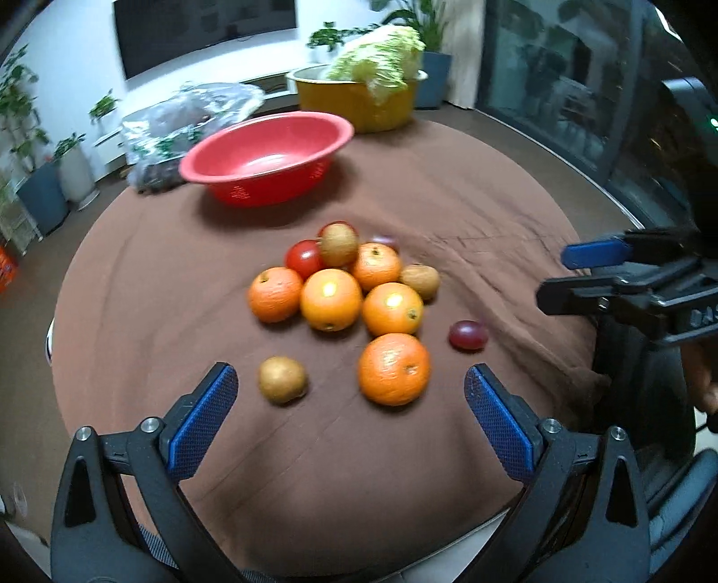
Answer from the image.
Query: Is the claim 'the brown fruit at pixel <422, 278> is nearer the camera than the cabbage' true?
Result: Yes.
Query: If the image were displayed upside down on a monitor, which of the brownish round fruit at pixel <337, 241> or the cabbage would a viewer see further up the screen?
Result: The brownish round fruit.
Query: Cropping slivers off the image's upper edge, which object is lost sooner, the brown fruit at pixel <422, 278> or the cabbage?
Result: The cabbage.
